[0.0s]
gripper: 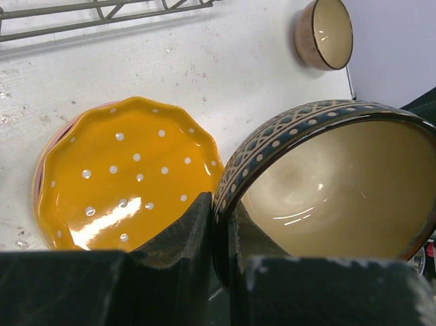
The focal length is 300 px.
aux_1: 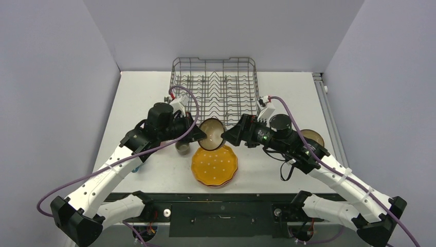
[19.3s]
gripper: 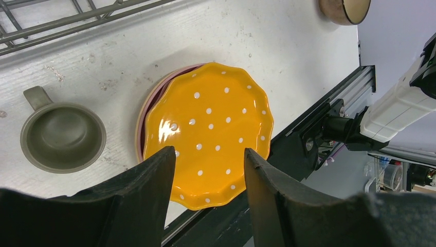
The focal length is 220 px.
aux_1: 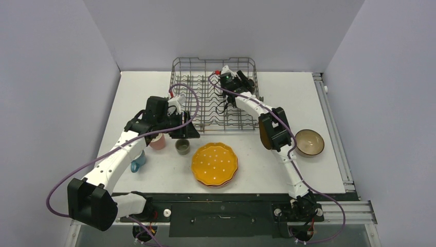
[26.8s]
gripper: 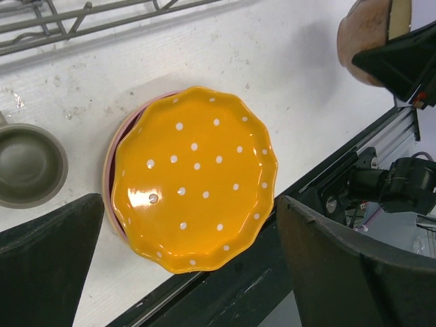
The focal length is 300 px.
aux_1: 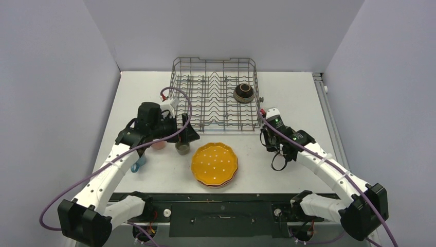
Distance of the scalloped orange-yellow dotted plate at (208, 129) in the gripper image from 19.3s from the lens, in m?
0.302

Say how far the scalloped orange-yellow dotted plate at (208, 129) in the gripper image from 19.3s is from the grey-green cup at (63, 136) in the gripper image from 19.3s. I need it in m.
0.168

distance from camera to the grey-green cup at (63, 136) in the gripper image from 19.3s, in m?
0.240

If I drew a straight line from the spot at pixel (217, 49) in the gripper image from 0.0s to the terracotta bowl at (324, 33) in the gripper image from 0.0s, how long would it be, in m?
0.247

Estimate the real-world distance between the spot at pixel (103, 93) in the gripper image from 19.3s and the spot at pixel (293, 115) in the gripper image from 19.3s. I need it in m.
0.383

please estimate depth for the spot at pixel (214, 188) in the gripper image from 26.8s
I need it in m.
0.334

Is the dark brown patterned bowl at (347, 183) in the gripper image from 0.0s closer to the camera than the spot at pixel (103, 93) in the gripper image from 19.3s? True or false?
true

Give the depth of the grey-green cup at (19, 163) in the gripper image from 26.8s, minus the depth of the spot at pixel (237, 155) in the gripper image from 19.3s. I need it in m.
-0.082

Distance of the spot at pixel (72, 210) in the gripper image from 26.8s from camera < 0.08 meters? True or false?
false

